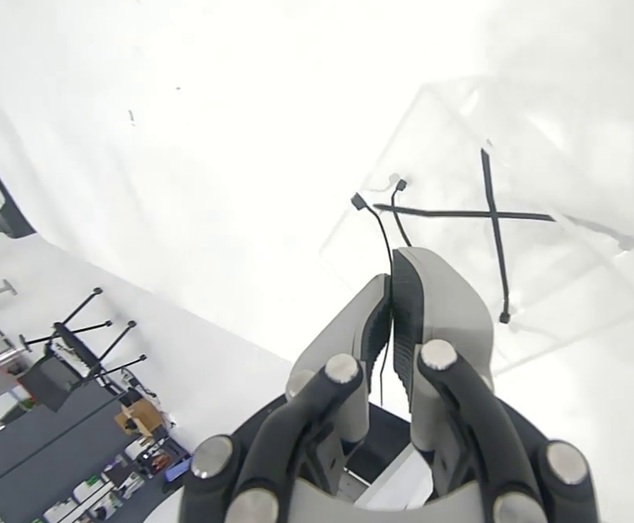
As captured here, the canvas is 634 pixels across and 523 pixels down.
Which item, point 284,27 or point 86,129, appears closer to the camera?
point 284,27

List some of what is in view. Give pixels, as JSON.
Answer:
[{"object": "black zip tie", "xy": [383, 231]}, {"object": "clear tray", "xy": [565, 308]}]

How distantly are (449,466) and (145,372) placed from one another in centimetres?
473.0

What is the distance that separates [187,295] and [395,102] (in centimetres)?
33.8

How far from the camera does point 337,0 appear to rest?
150 millimetres

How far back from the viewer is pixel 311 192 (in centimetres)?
21.6

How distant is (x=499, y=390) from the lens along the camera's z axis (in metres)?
0.185

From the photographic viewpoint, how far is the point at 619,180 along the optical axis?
0.347 ft

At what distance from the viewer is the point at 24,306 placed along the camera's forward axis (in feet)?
16.326

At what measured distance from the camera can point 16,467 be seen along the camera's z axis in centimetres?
447.7

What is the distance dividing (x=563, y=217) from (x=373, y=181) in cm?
9.2

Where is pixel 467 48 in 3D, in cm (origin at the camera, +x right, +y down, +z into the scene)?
(5.6, -7.9, 12.3)

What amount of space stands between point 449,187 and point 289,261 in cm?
14.1

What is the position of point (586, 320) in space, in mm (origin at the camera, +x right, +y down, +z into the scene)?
(120, 26, 134)

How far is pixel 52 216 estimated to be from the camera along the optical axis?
1.951 feet

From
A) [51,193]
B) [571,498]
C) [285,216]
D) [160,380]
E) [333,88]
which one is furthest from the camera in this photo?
[160,380]

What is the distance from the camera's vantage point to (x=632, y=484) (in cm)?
15.2

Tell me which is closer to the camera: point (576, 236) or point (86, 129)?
point (576, 236)
